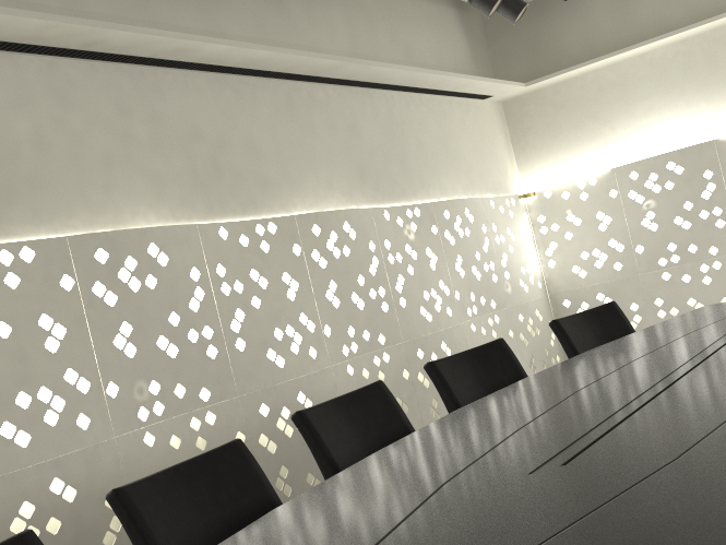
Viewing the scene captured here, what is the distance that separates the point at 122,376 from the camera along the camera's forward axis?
3.14 meters

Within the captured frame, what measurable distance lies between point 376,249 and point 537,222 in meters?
1.83

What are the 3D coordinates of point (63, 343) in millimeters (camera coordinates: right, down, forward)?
(-912, 217, 2977)

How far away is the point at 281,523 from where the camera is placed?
1.64 meters

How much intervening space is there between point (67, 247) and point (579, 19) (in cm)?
389

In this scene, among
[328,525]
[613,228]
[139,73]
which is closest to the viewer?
[328,525]

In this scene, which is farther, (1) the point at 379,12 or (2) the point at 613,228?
(2) the point at 613,228

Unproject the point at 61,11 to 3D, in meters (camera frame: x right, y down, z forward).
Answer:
(-1.02, -0.89, 3.34)

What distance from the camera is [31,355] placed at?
2.87 meters

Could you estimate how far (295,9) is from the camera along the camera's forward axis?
4513mm

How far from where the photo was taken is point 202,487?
2.03 metres

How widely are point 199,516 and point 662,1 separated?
4664 millimetres

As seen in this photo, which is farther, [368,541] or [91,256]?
[91,256]

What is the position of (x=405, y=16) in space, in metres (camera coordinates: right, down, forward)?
(0.24, -1.41, 5.39)

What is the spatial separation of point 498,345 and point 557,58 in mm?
3207

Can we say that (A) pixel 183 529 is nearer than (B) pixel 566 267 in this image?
Yes

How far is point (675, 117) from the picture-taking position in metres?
5.63

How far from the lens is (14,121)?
121 inches

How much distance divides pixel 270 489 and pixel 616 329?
2.03m

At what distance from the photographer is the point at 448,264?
506 centimetres

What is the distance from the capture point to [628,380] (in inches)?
90.7

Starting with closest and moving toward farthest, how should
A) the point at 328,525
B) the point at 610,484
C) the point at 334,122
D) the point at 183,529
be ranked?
1. the point at 610,484
2. the point at 328,525
3. the point at 183,529
4. the point at 334,122

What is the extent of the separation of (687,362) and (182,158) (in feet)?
6.80
